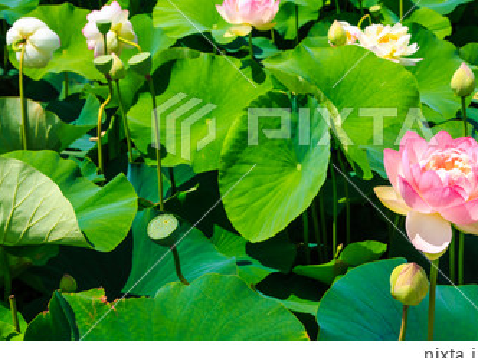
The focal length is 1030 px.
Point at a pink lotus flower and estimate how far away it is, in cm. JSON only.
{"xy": [445, 189], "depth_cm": 155.6}
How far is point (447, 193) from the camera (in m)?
1.562
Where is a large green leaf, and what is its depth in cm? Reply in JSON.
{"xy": [179, 314], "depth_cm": 170.1}
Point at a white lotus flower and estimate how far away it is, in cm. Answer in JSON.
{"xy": [390, 43], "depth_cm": 230.3}
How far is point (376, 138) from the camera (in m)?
2.134
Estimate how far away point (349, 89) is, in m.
2.214
